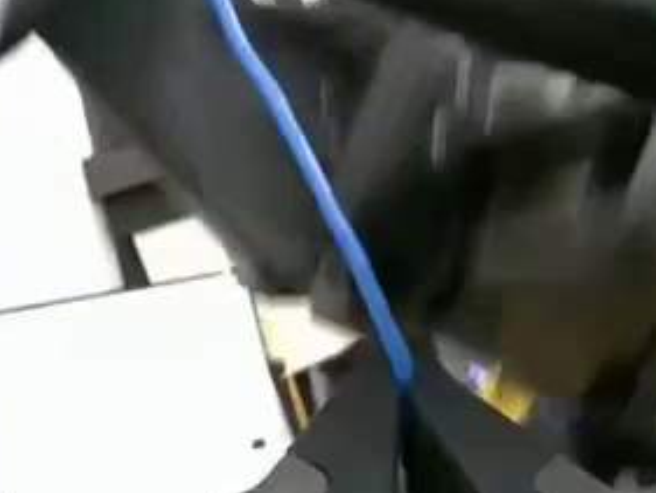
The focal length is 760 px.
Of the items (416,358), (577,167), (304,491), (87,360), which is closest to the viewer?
(304,491)

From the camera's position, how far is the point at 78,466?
103.95 inches

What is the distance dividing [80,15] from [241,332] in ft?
10.317

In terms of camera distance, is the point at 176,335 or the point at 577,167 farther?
the point at 176,335

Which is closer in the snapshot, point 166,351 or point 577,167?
point 577,167

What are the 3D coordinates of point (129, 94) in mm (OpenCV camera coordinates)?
(-36, -27, 136)

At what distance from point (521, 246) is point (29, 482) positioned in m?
2.717

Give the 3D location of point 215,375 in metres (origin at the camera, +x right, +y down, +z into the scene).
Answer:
(-0.460, 0.528, 3.092)

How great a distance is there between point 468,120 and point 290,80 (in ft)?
0.113

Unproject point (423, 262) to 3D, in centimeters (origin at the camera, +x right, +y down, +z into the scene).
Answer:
(1.7, 0.3, 13.6)

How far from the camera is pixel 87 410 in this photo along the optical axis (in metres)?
2.715

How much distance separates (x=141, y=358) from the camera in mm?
2908

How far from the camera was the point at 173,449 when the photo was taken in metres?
2.893

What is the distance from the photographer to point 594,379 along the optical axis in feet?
0.494

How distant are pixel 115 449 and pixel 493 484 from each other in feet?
9.466

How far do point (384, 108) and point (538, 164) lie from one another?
2.7 centimetres

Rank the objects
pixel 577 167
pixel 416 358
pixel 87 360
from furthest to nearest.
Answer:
1. pixel 87 360
2. pixel 577 167
3. pixel 416 358

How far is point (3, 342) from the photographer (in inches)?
101.92

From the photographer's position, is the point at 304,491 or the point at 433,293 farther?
the point at 433,293

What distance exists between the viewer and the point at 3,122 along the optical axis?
3.162 m

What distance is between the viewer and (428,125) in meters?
0.123

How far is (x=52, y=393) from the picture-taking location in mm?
2649

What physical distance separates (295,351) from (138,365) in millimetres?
812
